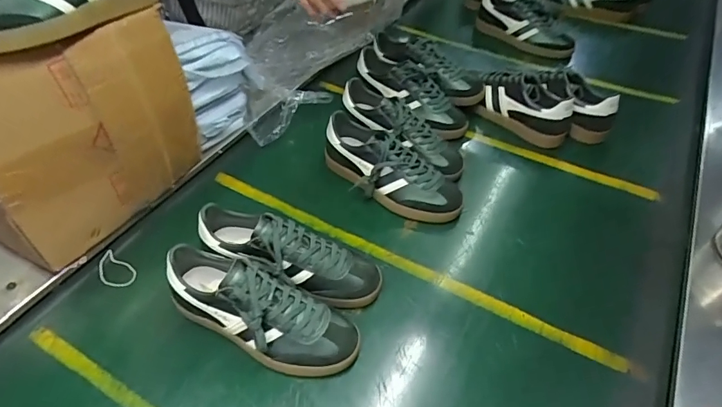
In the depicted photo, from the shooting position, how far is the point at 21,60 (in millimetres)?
495

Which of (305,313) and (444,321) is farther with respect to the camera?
(444,321)

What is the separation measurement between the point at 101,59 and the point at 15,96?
11.6cm

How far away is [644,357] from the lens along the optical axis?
1.867 feet

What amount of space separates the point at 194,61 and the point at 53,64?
22.7 centimetres

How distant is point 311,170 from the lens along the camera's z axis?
1.006m

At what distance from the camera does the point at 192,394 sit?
0.546m

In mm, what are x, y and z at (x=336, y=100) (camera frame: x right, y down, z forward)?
(-54, -228, 972)

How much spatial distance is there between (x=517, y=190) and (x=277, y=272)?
1.627ft

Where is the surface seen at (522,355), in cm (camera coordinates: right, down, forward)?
(21.3, 20.0, 57.6)

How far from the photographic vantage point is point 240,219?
26.15 inches

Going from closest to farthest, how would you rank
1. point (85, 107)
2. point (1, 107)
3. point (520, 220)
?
point (1, 107) → point (85, 107) → point (520, 220)

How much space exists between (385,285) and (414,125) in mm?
321

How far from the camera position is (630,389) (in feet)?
1.777

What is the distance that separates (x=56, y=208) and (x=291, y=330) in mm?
354

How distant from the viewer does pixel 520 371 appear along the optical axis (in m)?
0.563

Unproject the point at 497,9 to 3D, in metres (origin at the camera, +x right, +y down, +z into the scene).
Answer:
(0.403, -0.572, 1.290)

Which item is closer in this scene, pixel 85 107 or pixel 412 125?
pixel 85 107

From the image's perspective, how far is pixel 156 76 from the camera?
63.9 cm

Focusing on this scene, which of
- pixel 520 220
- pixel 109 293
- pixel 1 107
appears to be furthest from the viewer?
pixel 520 220

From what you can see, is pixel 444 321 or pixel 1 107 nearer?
pixel 1 107

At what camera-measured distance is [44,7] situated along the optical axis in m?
0.486

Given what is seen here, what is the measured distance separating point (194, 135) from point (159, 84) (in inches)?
4.93
